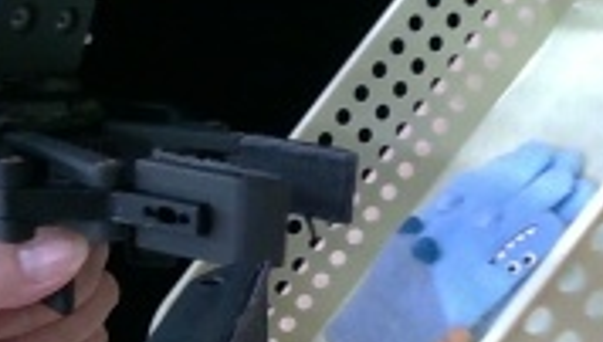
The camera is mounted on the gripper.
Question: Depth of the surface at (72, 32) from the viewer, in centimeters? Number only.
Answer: 27.5

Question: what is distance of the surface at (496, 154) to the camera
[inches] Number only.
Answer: 15.1

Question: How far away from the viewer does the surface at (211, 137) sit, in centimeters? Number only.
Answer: 25.4

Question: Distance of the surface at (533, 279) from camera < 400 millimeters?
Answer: Yes

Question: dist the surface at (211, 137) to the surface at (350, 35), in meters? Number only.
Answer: 0.740

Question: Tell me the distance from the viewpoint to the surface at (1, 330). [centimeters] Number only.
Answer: 25.1

